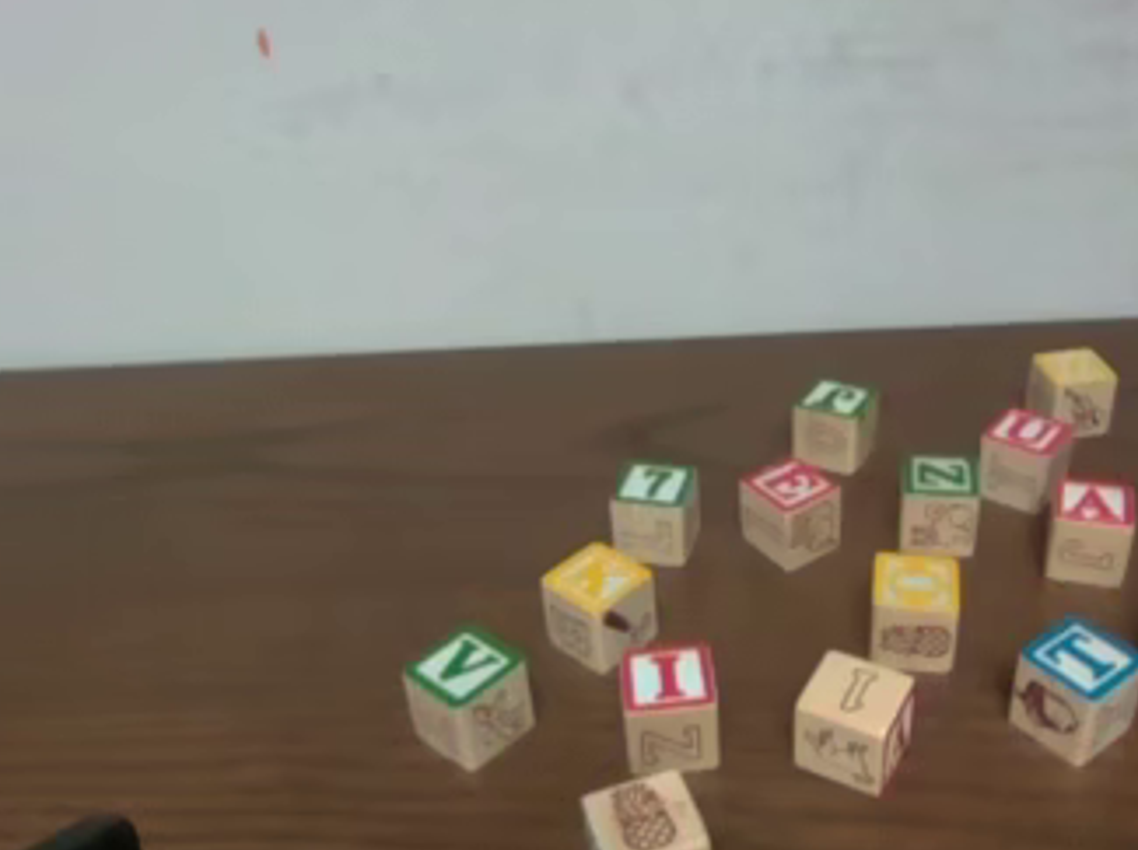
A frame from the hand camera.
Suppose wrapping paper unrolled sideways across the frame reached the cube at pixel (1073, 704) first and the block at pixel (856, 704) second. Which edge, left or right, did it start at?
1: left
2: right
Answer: 2
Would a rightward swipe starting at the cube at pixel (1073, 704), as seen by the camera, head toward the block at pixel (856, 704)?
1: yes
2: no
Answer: 2
